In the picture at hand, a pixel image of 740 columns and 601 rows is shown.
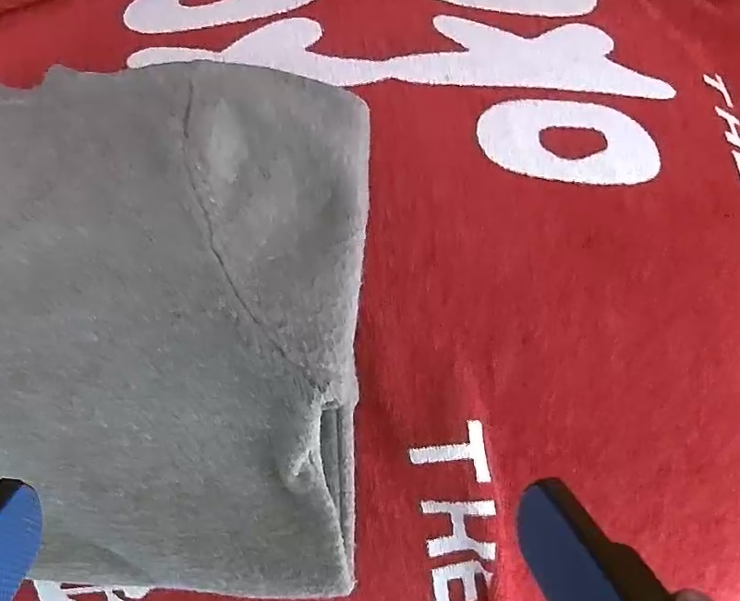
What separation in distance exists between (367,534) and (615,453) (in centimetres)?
14.4

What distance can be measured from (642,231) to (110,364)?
1.000 ft

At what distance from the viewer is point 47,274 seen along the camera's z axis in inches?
9.71

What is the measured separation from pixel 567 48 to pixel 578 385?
0.735ft

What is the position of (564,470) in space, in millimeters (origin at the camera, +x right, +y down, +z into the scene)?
(107, 90, 288)

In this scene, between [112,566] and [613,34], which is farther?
[613,34]

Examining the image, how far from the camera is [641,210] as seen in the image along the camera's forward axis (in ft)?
1.061

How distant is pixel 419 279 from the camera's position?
30.4cm

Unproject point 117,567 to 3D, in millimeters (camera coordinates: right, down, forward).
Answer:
(-117, 129, 233)

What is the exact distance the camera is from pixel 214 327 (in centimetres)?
24.6

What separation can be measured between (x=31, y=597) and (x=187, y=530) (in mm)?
143

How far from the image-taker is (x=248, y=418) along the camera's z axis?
0.244 meters

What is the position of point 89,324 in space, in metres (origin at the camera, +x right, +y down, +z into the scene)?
(-0.130, 0.011, 0.243)

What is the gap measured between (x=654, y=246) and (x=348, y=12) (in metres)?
0.245

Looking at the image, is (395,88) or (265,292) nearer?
(265,292)

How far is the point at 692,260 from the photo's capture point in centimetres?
32.1

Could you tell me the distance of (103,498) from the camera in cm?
23.1

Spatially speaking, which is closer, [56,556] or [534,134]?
[56,556]

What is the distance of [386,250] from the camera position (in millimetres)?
307

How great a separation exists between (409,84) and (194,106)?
133 millimetres

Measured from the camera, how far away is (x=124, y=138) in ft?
0.892
